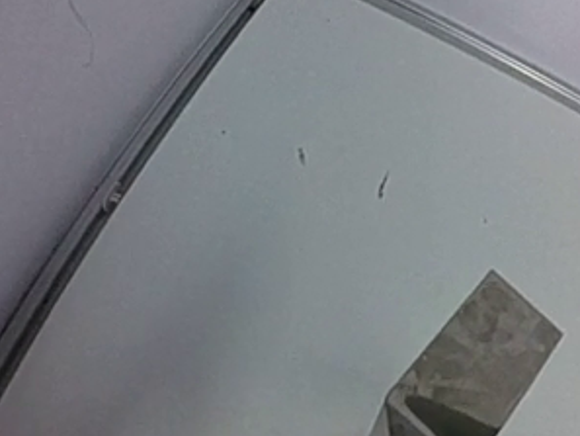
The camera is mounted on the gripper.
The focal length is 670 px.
Can you tell how far the spot at pixel (40, 390) is from the camera, in m?
=> around 0.348 m
How far are the spot at pixel (206, 188) and the spot at pixel (202, 24) from each other, in m?
=> around 0.131 m
In this picture, how far from the camera is the spot at pixel (137, 305), in m?
=> around 0.387 m
Given the spot at pixel (532, 85) and the spot at pixel (375, 307), return the one farther from the camera.
=> the spot at pixel (532, 85)
Give the depth of the spot at pixel (202, 24) relative to the camera. Report lengths in m.
=> around 0.479 m
For this image, is the spot at pixel (206, 188) less than 0.2 m away from the camera?
=> no
How distant is the spot at pixel (135, 182) from the spot at pixel (375, 307), in m?
=> around 0.176 m
Based on this photo, what's the distance between the spot at pixel (40, 390) and the spot at pixel (532, 85), in m?
=> around 0.493 m
